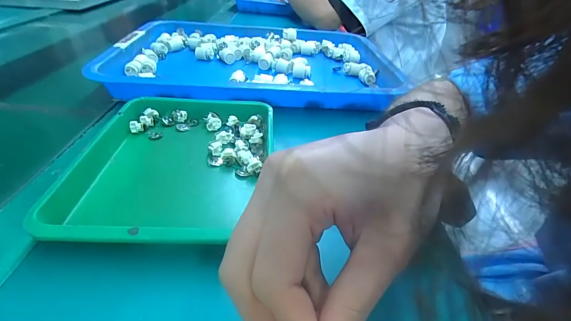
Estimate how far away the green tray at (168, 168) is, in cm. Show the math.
Edge pixels: (24, 225), (271, 109)
Actual size ≈ 25.2 cm
Size in the image = √((271 - 24)² + (225 - 109)²) = 273 px
Focal length ≈ 320 px
Depth = focal length × actual size / size in the image = 320 × 25.2 / 273 = 29.5 cm
